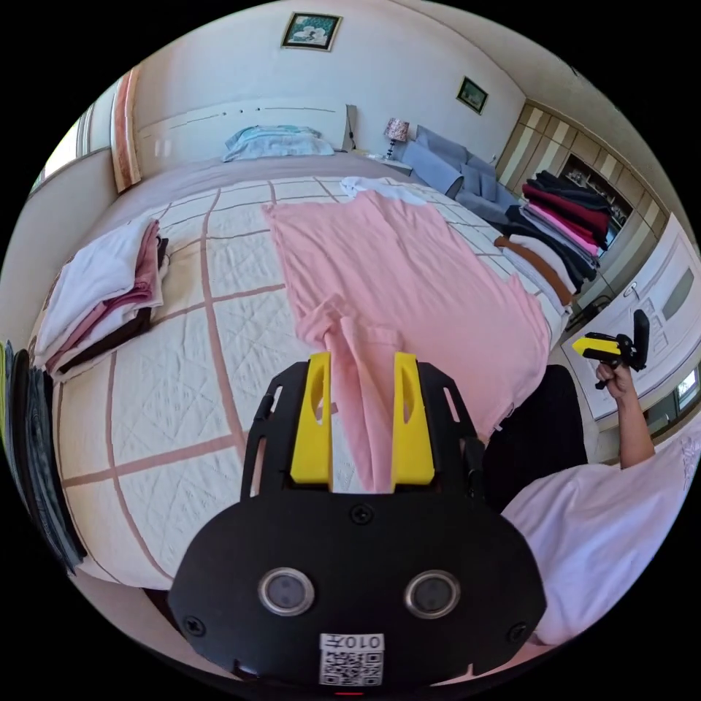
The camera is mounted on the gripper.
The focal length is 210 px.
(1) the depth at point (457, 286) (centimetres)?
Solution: About 45.3 centimetres.
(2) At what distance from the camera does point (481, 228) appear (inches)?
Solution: Depth: 32.6 inches.
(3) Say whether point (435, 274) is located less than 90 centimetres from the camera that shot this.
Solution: yes
